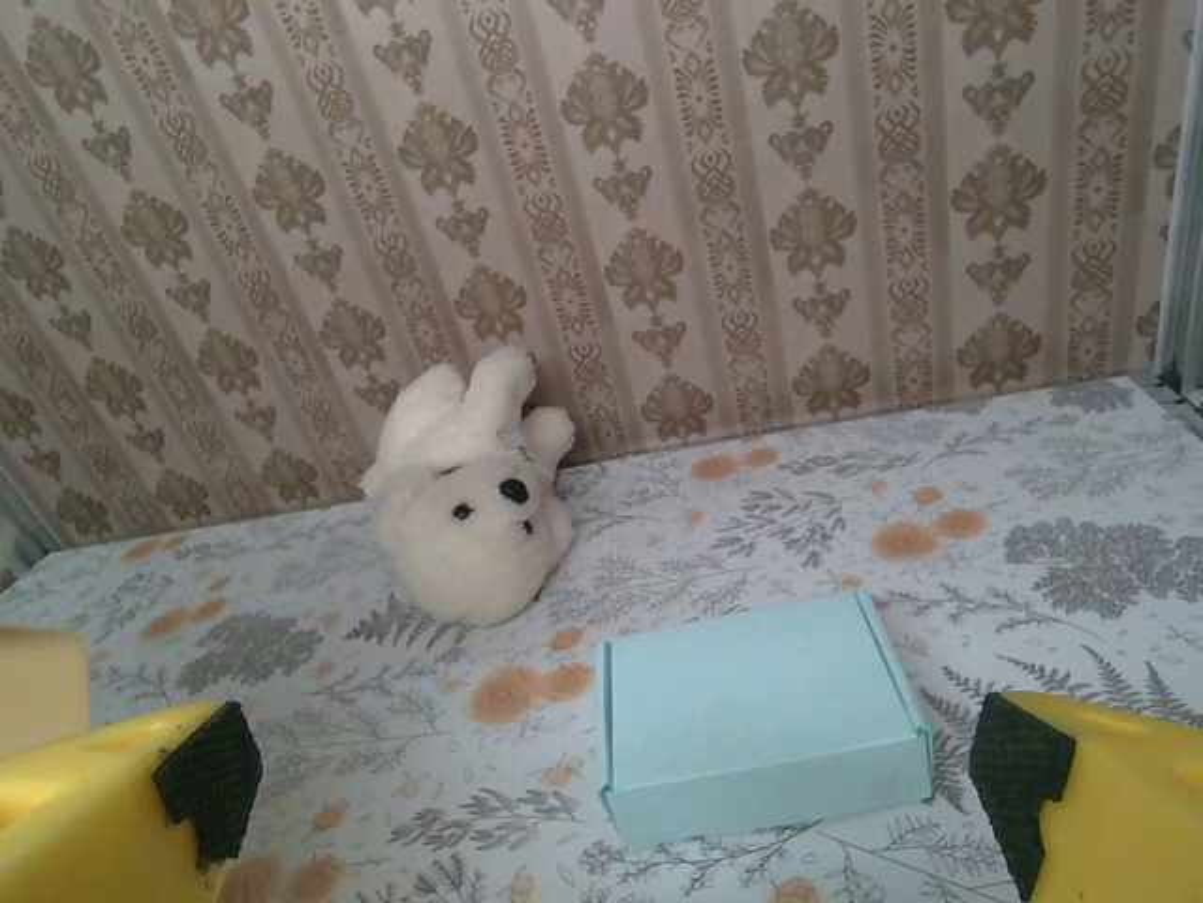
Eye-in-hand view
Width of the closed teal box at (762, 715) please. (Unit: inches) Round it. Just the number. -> 6
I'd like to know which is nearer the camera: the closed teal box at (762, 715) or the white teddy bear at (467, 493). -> closed teal box
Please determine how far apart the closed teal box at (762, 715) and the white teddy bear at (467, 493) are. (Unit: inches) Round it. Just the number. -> 10
